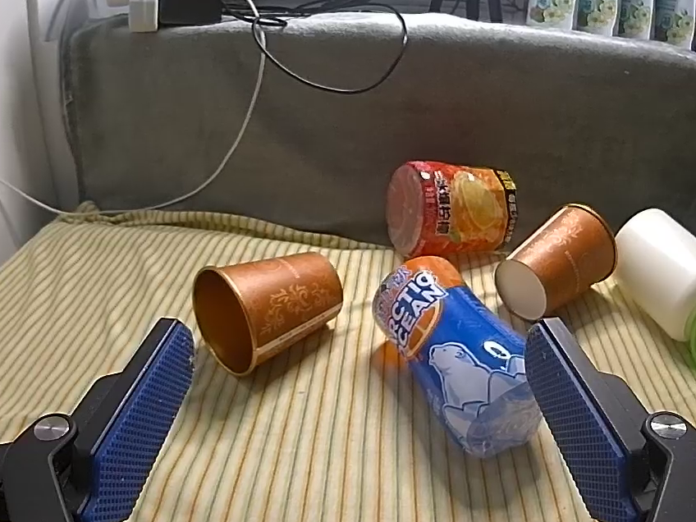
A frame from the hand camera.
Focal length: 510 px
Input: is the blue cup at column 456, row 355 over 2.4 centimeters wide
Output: yes
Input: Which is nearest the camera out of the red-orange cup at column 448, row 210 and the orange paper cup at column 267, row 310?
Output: Closer: the orange paper cup
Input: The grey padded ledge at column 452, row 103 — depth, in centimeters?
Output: I'd say 47 centimeters.
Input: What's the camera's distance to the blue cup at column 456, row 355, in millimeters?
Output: Estimated at 250 millimeters.
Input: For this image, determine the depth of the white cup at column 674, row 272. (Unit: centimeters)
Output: Somewhere near 32 centimeters.
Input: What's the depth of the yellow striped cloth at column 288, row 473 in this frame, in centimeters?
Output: I'd estimate 24 centimeters.
